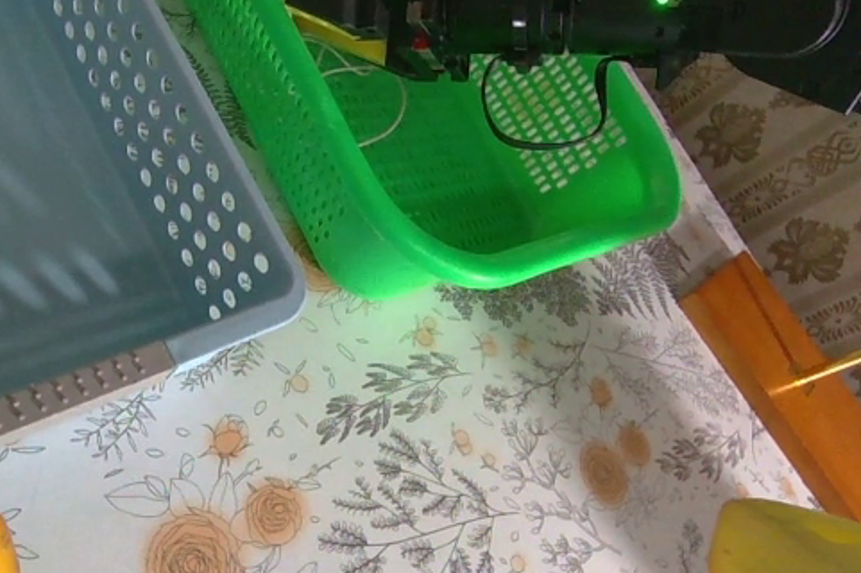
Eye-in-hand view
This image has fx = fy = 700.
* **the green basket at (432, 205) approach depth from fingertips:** 360 millimetres
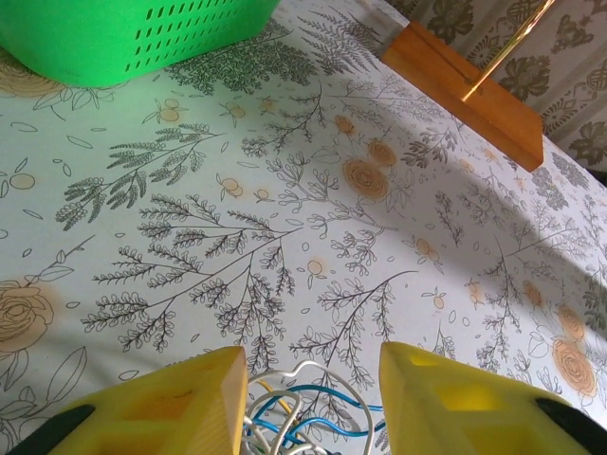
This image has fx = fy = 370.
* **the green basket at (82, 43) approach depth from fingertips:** 124 millimetres
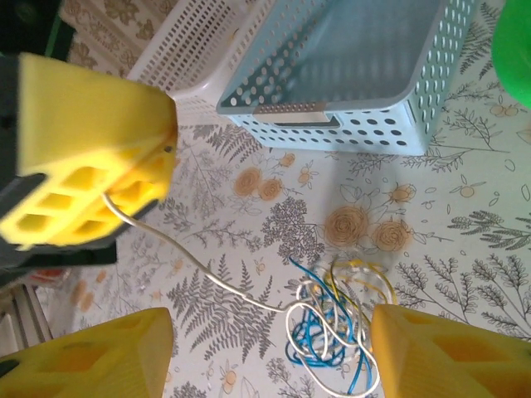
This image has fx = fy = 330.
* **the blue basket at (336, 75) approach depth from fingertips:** 345 millimetres
